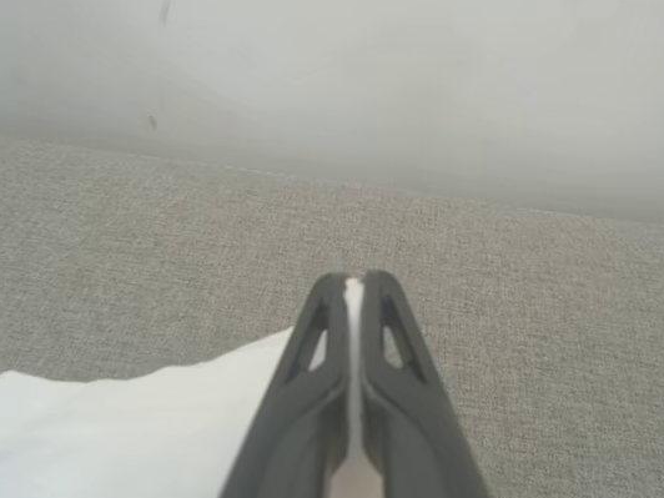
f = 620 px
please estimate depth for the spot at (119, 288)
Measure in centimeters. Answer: 22cm, roughly.
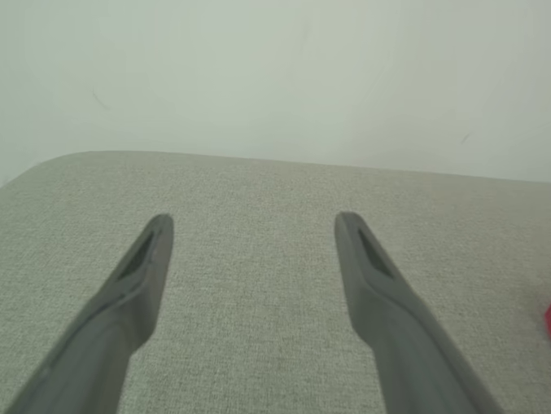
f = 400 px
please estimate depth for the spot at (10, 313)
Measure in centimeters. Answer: 24cm, roughly.
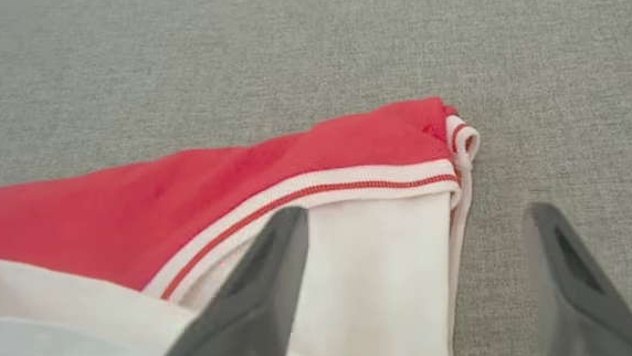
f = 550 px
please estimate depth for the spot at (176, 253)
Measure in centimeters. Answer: 19cm, roughly.
